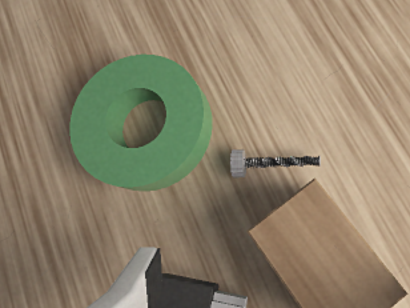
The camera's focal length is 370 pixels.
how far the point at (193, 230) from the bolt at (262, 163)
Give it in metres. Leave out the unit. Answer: 0.049
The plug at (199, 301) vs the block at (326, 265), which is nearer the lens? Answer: block
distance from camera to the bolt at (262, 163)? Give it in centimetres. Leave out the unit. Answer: 18.3
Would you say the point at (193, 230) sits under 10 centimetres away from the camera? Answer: no
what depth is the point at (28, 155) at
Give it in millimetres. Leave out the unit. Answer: 228
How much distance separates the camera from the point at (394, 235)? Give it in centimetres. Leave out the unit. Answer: 16.9
